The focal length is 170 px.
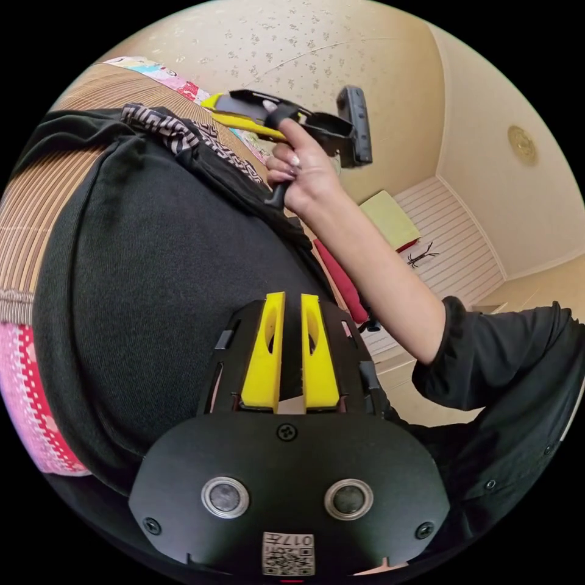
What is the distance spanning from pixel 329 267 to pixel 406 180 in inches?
113.10

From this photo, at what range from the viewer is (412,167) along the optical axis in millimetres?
1831

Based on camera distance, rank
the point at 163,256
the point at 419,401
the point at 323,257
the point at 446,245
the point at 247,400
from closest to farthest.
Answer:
the point at 247,400, the point at 163,256, the point at 323,257, the point at 419,401, the point at 446,245

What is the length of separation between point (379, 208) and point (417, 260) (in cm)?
97.7

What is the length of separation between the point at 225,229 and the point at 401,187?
334.0cm

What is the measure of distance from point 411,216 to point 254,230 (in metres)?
3.114

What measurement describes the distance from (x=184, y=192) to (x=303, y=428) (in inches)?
8.46

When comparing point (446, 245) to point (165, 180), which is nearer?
point (165, 180)

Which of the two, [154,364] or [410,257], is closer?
[154,364]

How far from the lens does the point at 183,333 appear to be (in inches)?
3.52

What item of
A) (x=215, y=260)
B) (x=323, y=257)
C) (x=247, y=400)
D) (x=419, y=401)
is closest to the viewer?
(x=247, y=400)

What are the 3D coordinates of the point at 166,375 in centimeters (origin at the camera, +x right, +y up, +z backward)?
(-6.9, -4.1, -7.0)

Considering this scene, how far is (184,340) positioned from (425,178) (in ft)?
12.351

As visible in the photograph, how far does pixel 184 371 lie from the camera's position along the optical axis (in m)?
0.081

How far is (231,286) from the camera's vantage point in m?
0.145

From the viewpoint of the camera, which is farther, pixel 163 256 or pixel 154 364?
pixel 163 256

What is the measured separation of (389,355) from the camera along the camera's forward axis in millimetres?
2473

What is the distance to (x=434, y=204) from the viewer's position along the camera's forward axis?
6.850 ft

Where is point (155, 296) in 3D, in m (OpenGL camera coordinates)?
(-0.083, 0.001, -0.081)

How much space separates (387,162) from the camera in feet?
5.612

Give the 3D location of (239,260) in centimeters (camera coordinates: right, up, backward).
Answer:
(-6.0, 3.9, -17.1)

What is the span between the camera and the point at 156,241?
0.093m

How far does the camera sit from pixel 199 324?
0.102 m
